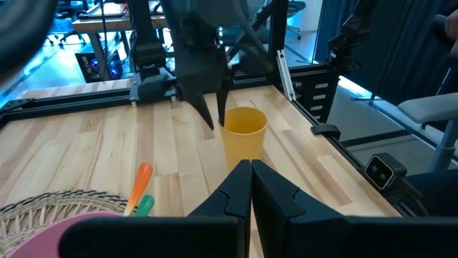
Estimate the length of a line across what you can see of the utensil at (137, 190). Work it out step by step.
Real span ≈ 5.7 cm
Opposite edges: (131, 211), (147, 163)
Apparent span = √((147 − 131)² + (211 − 163)²) = 51 px
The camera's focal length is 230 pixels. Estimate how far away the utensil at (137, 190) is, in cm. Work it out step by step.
Depth = focal length × real span ÷ apparent span = 230 × 5.7 ÷ 51 = 25.7 cm
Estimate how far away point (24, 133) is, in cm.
54.3
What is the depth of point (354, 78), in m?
2.636
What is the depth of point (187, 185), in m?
0.405
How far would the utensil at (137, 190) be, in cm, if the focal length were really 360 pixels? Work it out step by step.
Depth = focal length × real span ÷ apparent span = 360 × 5.7 ÷ 51 = 40.2 cm
